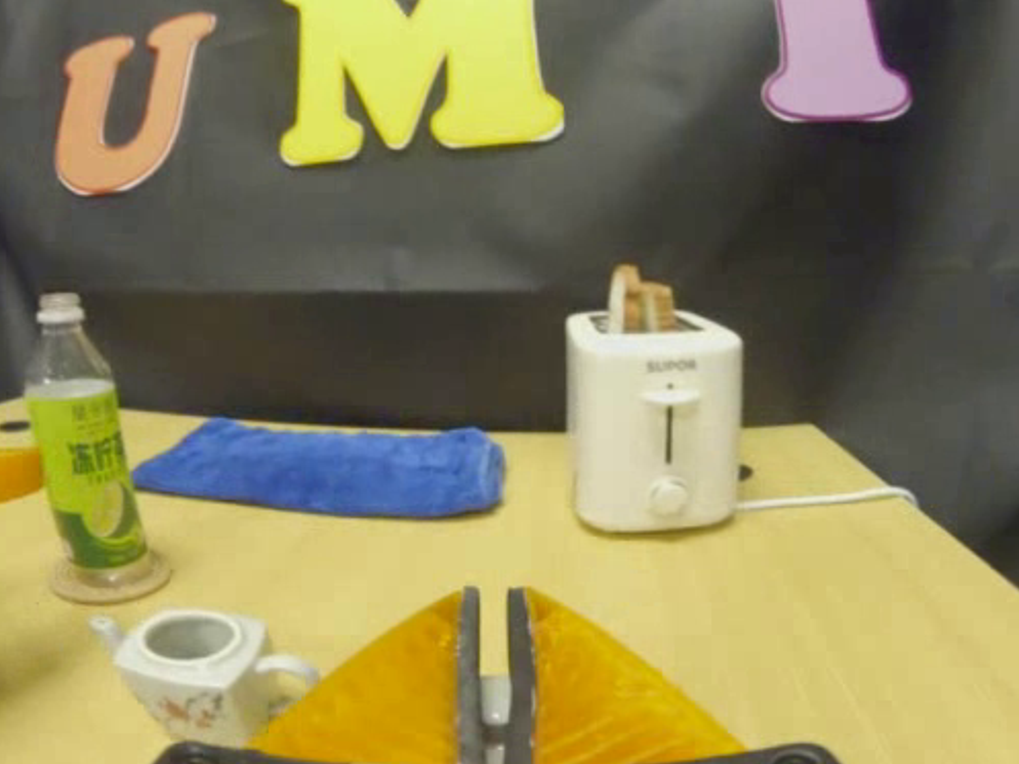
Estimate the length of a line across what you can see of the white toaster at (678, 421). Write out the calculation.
True size ≈ 12.5 cm
Edge pixels: (568, 421), (739, 421)
Size in the image = 739 - 568 = 171 px
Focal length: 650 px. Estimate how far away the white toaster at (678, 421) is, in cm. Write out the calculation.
Distance from the camera = focal length × true size / size in the image = 650 × 12.5 / 171 = 47.5 cm
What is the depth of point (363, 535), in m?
0.47
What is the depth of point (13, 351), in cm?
89.4
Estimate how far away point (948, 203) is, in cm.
53.5
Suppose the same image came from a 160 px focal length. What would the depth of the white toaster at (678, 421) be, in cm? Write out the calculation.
Distance from the camera = focal length × true size / size in the image = 160 × 12.5 / 171 = 11.7 cm
